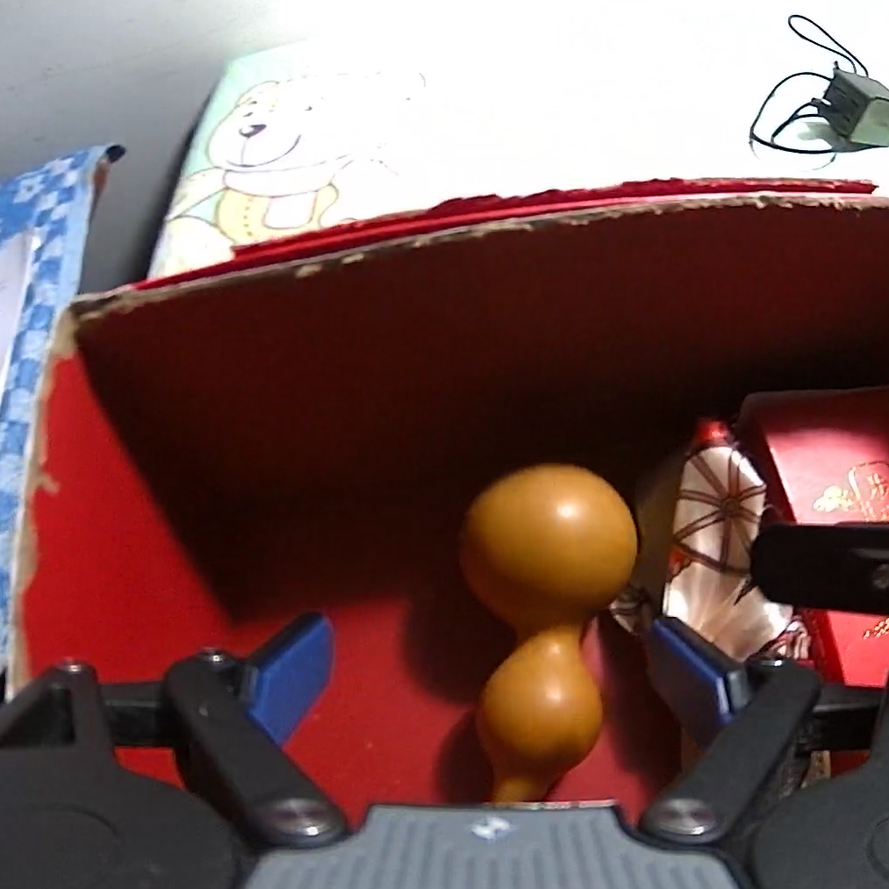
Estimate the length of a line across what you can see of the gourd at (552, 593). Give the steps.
Physical span ≈ 9.6 cm
Endpoints: (539, 465), (571, 770)
Span in pixels = √((571 - 539)² + (770 - 465)²) = 307 px
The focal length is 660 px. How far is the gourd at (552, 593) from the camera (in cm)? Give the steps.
Depth = focal length · physical span / span in pixels = 660 · 9.6 / 307 = 20.6 cm
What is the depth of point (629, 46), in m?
0.441
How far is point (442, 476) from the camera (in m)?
0.260
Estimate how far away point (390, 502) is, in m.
0.258
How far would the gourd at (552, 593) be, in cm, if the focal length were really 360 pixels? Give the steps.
Depth = focal length · physical span / span in pixels = 360 · 9.6 / 307 = 11.3 cm
